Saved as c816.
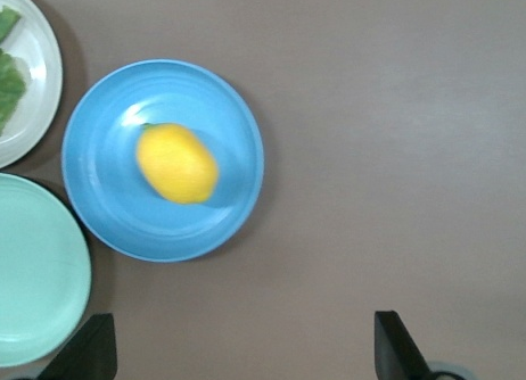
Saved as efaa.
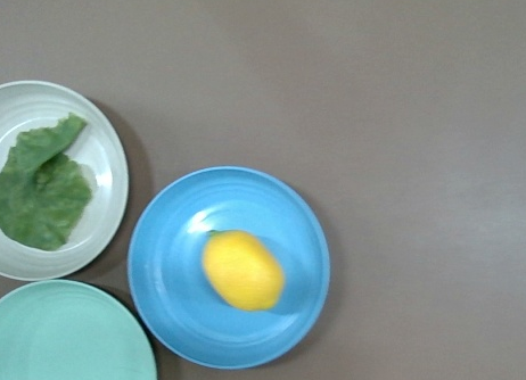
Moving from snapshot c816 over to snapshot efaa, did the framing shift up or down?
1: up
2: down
1

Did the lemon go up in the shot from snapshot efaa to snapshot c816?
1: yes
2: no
1

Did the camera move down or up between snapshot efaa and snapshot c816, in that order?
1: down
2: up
1

